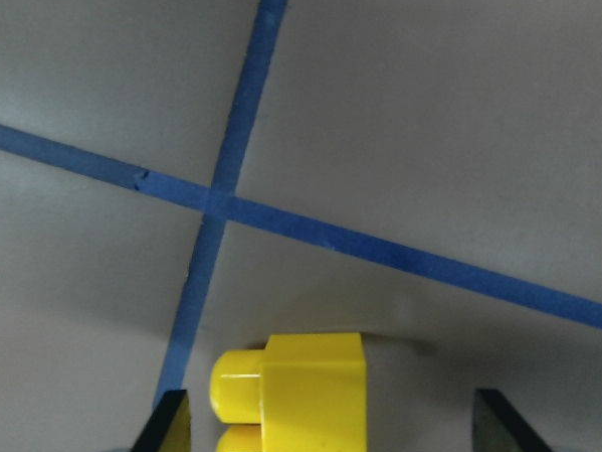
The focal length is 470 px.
The distance between the lens and pixel (9,381) is 205 mm.
A string stretched from the block at (295,406) to pixel (271,129) would measure 103 mm.
The image puts the block at (295,406) at a depth of 168 mm.
In this image, the depth of pixel (414,38) is roughly 173 mm.
Relative to the camera, pixel (591,224) sits at a depth of 183 mm.
The distance between the lens and pixel (252,89) is 179 mm.
Straight-line distance, pixel (9,381) to pixel (414,38): 220 mm.
